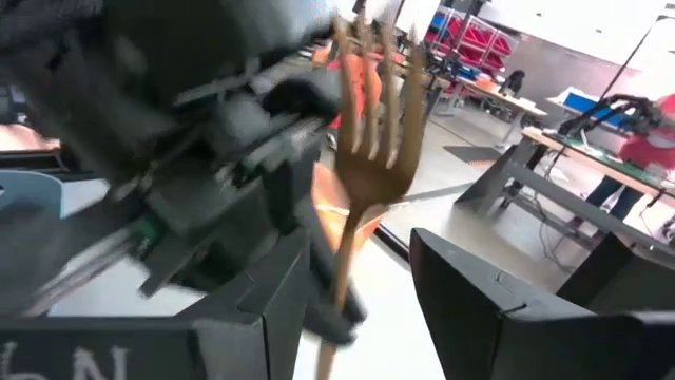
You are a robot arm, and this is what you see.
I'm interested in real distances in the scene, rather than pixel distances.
1. Judging from the image, how far is the point at (510, 92) from the point at (546, 54)?
Just about 2.3 feet.
2. Where along the depth axis is the point at (497, 114), counting from the camera?
I'd estimate 19.2 feet.
3. Is the separation between the point at (510, 92) and the camera under 14 feet? Return a boolean.
False
